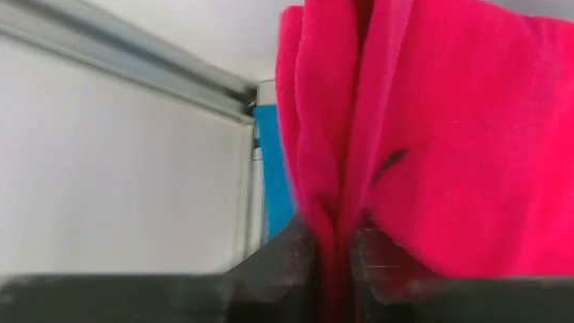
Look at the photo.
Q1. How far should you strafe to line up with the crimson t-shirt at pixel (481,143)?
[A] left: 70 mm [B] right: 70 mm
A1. B

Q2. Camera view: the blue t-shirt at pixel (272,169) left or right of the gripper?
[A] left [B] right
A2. A

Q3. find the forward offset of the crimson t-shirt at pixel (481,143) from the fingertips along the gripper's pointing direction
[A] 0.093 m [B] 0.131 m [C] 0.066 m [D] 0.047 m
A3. D

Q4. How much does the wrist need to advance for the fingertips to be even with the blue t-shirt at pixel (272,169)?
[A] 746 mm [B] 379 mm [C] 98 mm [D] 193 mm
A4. C

